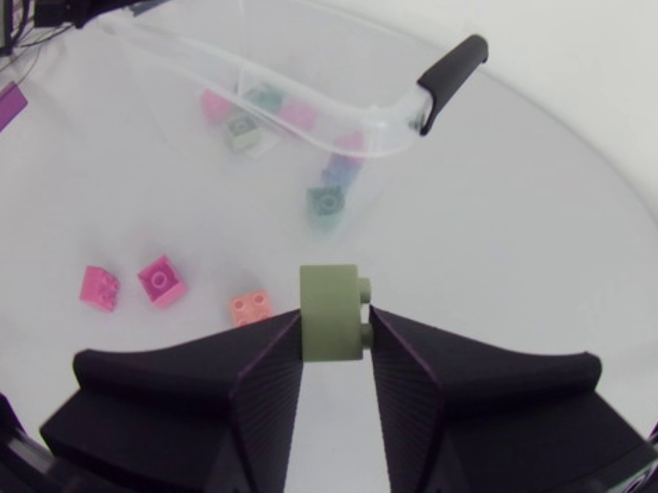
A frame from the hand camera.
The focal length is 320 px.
Tell me how much more distant the surface at column 443, row 158 is than the surface at column 548, row 275. Answer: The gap is 0.056 m.
Q: distance between the surface at column 404, row 179 and the surface at column 548, row 275? Answer: Around 0.198 m, point to point.
Not the pixel distance, the real one: how far is the surface at column 238, row 179 from the surface at column 443, row 158? Answer: Estimated: 0.233 m.
